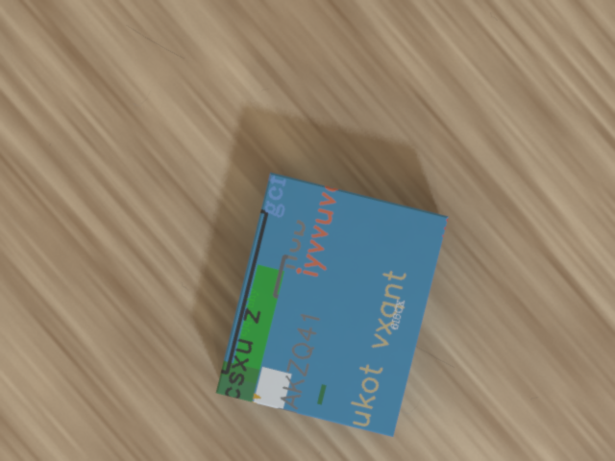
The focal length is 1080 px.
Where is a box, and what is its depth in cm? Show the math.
Position in the image: (332, 304)
Opposite edges: (304, 414), (359, 194)
Size in the image = sqrt((359 - 304)^2 + (414 - 194)^2) = 227 px
Physical size: about 8.6 cm
Distance from the camera = focal length * physical size / size in the image = 1080 * 8.6 / 227 = 40.9 cm
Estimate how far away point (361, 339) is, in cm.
41.0
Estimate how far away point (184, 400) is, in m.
0.436
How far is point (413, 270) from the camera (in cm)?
40.9
